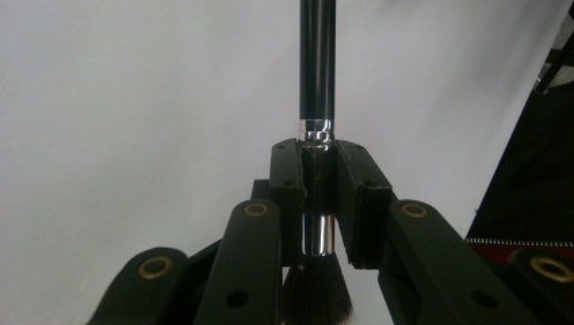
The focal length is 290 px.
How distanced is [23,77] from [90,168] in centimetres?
5.1

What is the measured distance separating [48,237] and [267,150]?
0.11 metres

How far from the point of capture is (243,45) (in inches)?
6.64

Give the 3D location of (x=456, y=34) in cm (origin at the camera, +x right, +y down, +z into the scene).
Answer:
(12.7, -9.6, 21.9)

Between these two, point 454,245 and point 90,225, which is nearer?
point 454,245

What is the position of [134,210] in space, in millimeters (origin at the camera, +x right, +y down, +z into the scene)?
(-76, 24, 146)

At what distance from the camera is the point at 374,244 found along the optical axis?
3.11 inches

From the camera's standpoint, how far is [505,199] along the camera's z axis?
21.4cm

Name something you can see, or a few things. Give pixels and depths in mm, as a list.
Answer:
- brush handle [316,61]: 80 mm

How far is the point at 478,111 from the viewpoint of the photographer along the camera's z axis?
0.720ft

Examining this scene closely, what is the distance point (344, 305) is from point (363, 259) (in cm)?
1.8

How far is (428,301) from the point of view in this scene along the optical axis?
0.173ft

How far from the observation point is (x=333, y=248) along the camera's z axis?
90mm

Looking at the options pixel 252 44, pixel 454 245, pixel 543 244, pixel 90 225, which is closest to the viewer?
pixel 454 245

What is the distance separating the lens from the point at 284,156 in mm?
89

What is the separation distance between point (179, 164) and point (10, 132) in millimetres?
74

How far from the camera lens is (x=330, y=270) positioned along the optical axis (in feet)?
0.29

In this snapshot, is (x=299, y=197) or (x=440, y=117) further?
(x=440, y=117)
